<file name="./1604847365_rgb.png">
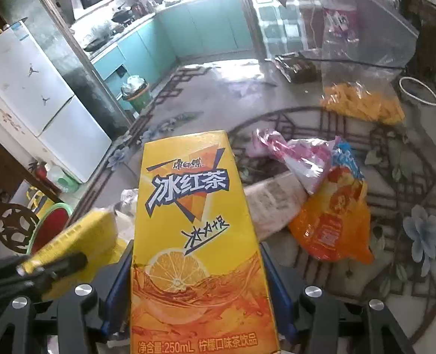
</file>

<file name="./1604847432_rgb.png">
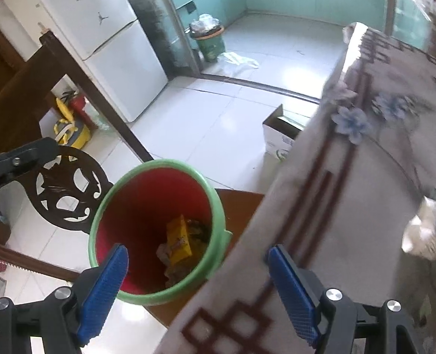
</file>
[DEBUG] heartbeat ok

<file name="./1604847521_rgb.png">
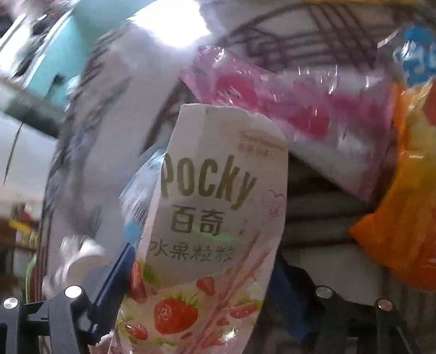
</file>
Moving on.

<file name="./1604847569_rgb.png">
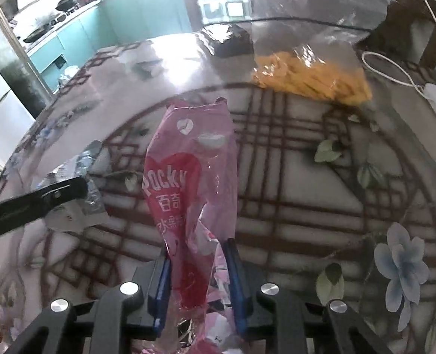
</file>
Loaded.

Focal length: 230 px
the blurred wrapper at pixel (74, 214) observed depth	0.179 m
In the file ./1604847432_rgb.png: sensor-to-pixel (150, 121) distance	1.513 m
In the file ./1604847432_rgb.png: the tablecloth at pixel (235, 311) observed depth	0.190 m
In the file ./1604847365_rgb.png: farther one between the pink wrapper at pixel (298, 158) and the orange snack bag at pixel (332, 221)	the pink wrapper
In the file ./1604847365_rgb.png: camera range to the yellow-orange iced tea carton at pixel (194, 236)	0.099 m
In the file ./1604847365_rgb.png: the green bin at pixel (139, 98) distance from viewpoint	1.877 m
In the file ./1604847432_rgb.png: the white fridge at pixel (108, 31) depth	1.072 m
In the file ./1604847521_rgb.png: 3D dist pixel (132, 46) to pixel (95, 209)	0.285 m
